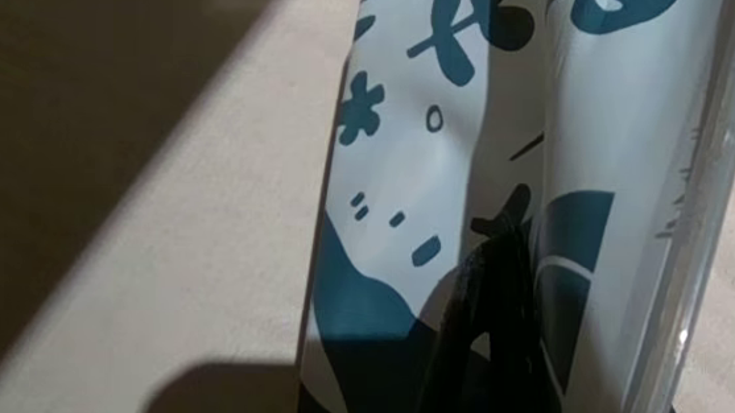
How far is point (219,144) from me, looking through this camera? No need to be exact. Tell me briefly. The camera is separated from point (219,144) by 18 centimetres.
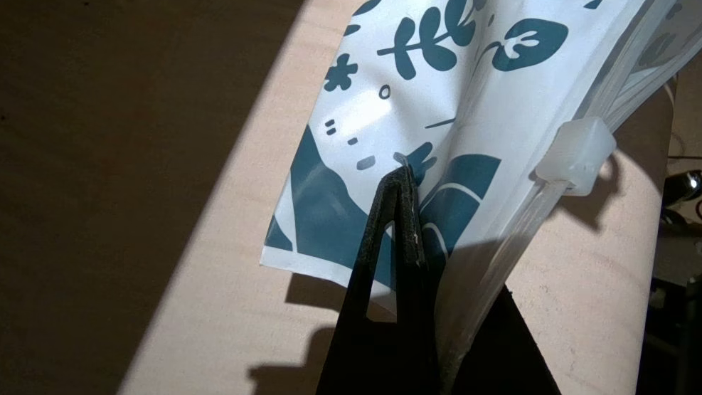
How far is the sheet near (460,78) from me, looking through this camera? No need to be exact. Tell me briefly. The camera is separated from the sheet near (460,78) by 12 centimetres.
